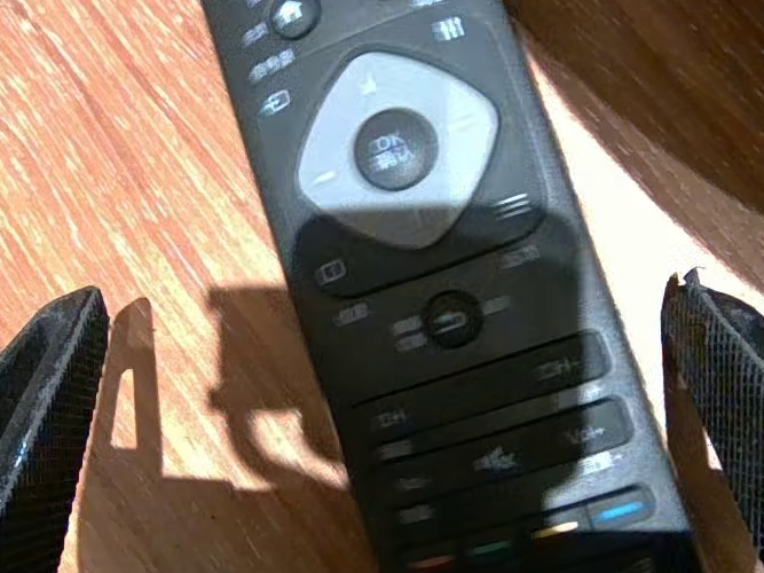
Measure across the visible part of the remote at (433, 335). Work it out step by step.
Physical size ≈ 4.5 cm
Endpoints: (317, 374), (603, 280)
Apparent size = √((603 - 317)² + (374 - 280)²) = 301 px
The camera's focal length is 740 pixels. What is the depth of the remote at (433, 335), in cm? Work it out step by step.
Distance from the camera = focal length × physical size / apparent size = 740 × 4.5 / 301 = 11.1 cm
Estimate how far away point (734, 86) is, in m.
0.125
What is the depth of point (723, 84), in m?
0.125
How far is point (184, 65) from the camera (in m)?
0.151
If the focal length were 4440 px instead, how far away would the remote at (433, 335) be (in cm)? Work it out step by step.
Distance from the camera = focal length × physical size / apparent size = 4440 × 4.5 / 301 = 66.4 cm
